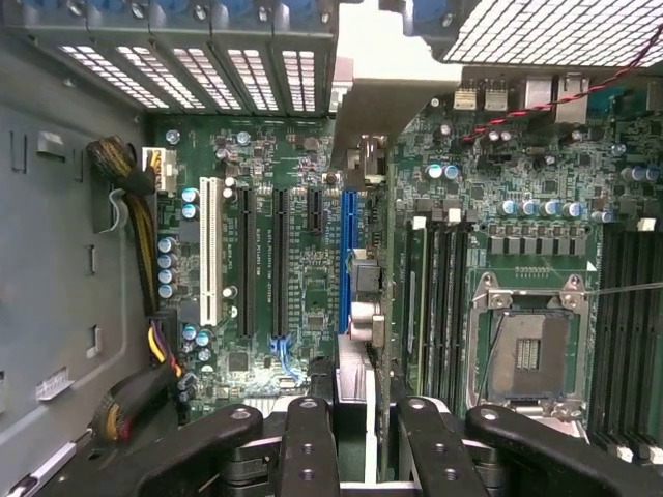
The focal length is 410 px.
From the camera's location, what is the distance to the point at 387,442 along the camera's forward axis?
113 mm

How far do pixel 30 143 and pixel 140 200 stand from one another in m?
0.072

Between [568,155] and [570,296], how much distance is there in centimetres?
8.7

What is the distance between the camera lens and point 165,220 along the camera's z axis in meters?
0.245

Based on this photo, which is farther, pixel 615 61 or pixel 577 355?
pixel 577 355

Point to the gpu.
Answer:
(357, 259)

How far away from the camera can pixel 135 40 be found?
0.463 ft

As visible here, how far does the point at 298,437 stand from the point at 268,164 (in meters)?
0.182

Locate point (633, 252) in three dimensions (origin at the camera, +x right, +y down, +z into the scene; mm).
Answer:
(190, -1, 253)

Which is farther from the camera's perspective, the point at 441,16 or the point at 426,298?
the point at 426,298

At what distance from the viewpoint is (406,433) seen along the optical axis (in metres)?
0.096

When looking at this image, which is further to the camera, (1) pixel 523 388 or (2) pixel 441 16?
(1) pixel 523 388

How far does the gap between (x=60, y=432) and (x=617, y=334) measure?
0.307 m

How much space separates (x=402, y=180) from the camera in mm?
247

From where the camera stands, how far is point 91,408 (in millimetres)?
189

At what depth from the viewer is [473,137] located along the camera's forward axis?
226 millimetres

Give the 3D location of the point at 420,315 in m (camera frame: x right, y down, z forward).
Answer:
(0.055, 0.038, 0.251)

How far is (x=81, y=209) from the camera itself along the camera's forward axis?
0.593ft
